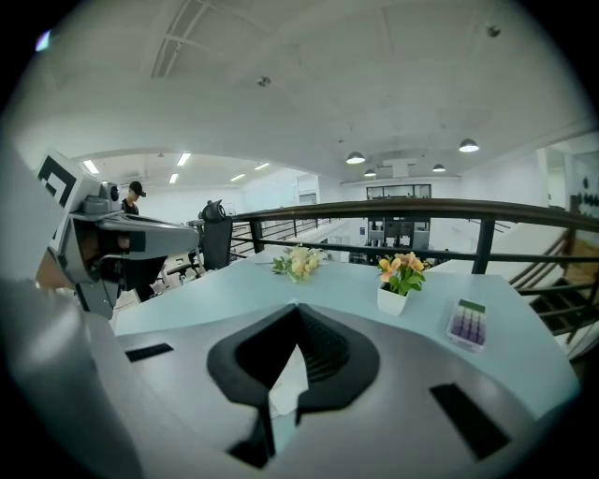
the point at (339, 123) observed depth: 3.19 m
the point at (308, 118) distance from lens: 3.04 m
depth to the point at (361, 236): 6.75 m
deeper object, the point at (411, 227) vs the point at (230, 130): The point at (411, 227)
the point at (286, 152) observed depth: 3.26 m
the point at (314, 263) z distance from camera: 0.57 m
